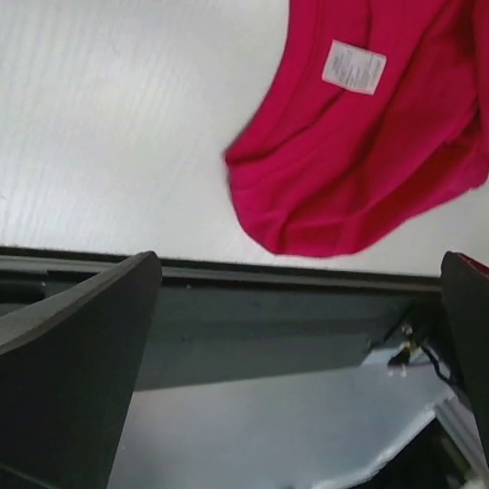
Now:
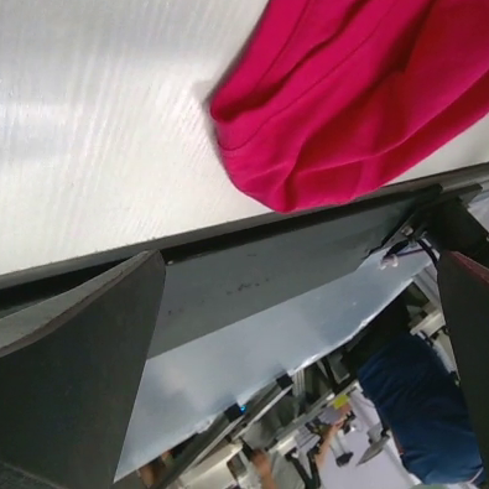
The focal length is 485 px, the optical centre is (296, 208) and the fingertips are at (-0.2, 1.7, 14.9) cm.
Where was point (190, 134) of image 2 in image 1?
[210, 178]
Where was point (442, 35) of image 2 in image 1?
[392, 132]
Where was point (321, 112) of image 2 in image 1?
[306, 178]
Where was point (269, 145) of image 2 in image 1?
[266, 196]
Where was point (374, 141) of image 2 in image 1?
[347, 207]
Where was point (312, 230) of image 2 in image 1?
[312, 299]
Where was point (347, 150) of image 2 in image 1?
[326, 211]
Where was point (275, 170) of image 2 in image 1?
[271, 217]
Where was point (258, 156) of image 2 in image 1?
[258, 203]
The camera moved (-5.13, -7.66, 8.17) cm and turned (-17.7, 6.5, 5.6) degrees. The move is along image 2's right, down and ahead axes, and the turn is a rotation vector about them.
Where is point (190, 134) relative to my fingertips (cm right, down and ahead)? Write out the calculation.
In image 1: (210, 178)
Lens distortion: small
With the camera's turn undone = (210, 178) rotated by (17.7, -6.5, -5.6) degrees = (133, 29)
Shift in y = 29 - 134 = -105 px
Pixels from centre = 29 - 208 = -179 px
Depth = (focal length * move down - pixels from centre * move ahead) / shift = (485 * (-7.66) - (-179) * 8.17) / (-105) = (-3715.1 - (-1462.43)) / (-105) = -2252.67 / (-105) = 21.5 cm
Right of the camera = (x - centre x) * depth / focal length = (190 - 296) * 21.5 / 485 = -4.7 cm
Down from the camera = (y - centre y) * depth / focal length = (134 - 208) * 21.5 / 485 = -3.3 cm
Offset = (right, down, depth) - fingertips = (-4.7, -3.3, 21.5) - (-0.2, 1.7, 14.9) = (-4.5, -5.0, 6.6) cm
If I closed now, would that point be between the fingertips? no
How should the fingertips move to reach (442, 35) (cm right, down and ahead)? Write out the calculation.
In image 1: (392, 132)
Lens distortion: small
With the camera's turn undone = (392, 132) rotated by (17.7, -6.5, -5.6) degrees = (326, -40)
Shift in x = 326 - 442 = -116 px
Pixels from centre = 326 - 296 = 30 px
Depth = (focal length * move right - pixels from centre * move ahead) / shift = (485 * (-5.13) - 30 * 8.17) / (-116) = (-2488.05 - 245.1) / (-116) = -2733.15 / (-116) = 23.6 cm
Right of the camera ~ 7.2 cm
Down from the camera ~ -8.6 cm
Offset = (right, down, depth) - fingertips = (7.2, -8.6, 23.6) - (-0.2, 1.7, 14.9) = (7.4, -10.3, 8.7) cm
If I closed now, would that point be between the fingertips? no
